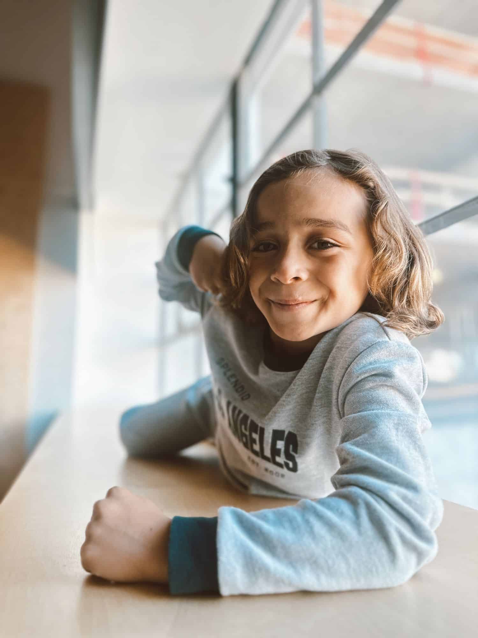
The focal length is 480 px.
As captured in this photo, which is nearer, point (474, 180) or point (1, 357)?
point (474, 180)

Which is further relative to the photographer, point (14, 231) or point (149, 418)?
point (14, 231)

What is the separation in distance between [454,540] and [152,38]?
88.8 inches

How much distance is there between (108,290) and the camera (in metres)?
4.49

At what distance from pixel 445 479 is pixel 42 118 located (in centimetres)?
214

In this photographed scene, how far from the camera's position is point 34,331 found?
7.34 ft

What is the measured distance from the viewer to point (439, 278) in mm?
1053

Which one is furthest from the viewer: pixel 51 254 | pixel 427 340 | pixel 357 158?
pixel 51 254

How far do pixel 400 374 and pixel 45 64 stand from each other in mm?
1979

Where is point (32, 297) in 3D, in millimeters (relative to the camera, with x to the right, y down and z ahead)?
(-944, -98, 2209)

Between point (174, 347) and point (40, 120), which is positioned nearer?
point (40, 120)

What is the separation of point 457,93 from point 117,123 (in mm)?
2299

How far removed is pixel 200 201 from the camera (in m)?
3.24

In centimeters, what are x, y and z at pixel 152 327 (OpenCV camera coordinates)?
(-82, 8, 457)

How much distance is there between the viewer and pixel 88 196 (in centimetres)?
386

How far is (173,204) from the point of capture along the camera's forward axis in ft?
13.6

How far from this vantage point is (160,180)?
3725 millimetres

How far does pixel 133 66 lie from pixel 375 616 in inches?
99.2

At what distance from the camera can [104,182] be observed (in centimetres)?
380

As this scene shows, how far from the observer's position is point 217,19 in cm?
202

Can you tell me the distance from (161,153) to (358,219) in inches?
117

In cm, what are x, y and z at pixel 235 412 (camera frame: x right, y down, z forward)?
(-1, 14, 74)

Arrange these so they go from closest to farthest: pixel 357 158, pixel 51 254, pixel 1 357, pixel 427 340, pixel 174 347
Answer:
pixel 357 158, pixel 427 340, pixel 1 357, pixel 51 254, pixel 174 347
